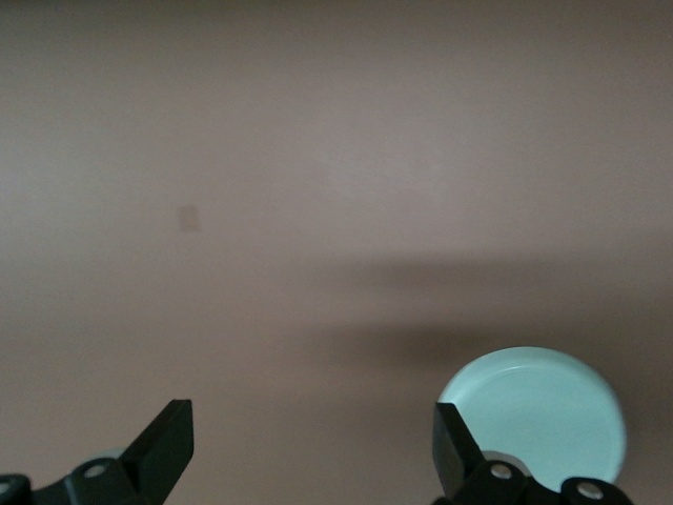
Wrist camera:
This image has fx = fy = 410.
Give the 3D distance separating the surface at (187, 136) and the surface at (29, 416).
433 mm
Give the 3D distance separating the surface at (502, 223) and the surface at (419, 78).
161 mm
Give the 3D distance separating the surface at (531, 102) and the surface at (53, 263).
565 mm
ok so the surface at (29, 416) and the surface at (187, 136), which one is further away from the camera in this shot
the surface at (29, 416)
